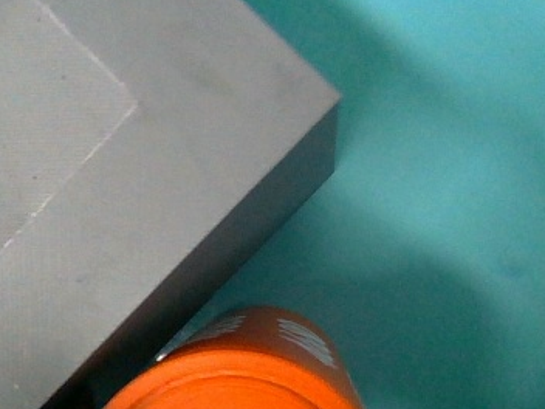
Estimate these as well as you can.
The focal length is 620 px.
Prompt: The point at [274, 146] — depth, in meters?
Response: 0.084

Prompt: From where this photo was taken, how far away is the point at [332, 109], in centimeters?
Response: 8.5

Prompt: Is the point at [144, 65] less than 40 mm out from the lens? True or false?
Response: False.

